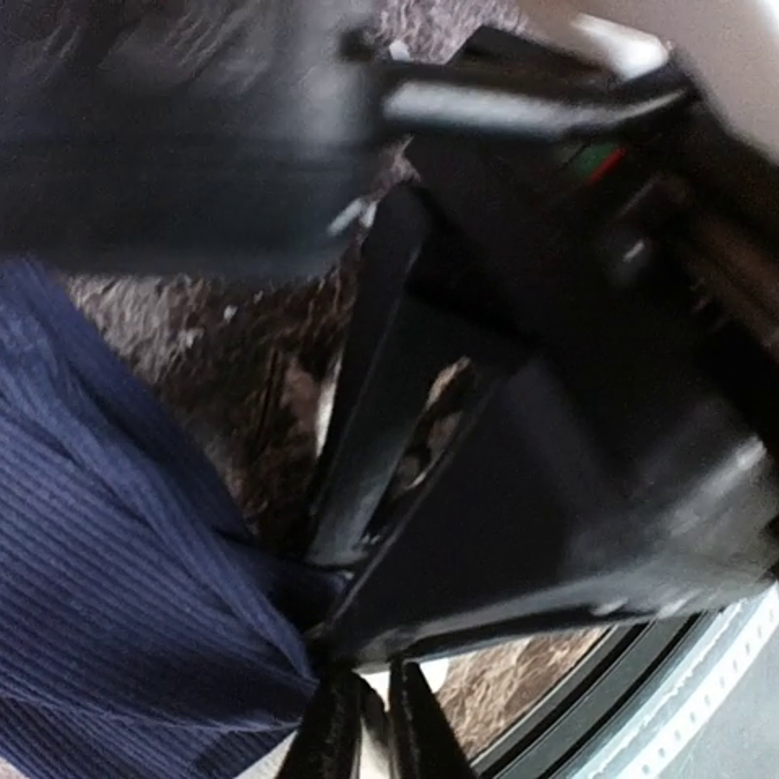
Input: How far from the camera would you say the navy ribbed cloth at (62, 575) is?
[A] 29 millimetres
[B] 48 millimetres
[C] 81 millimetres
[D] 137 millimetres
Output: [C] 81 millimetres
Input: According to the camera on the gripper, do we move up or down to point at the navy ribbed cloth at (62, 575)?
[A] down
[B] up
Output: [B] up
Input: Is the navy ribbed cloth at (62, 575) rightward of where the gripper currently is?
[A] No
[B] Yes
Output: [A] No
